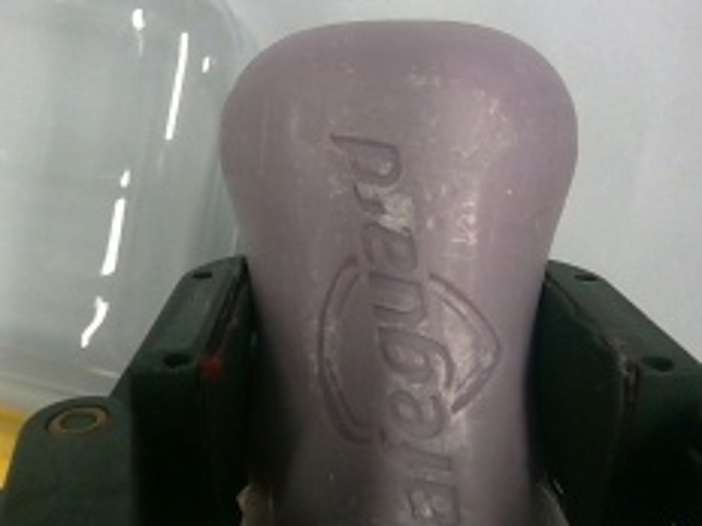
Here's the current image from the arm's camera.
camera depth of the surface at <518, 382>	3.3 in.
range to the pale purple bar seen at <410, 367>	3.1 in.
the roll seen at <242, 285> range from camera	Not in this picture.
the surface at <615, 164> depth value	6.0 in.
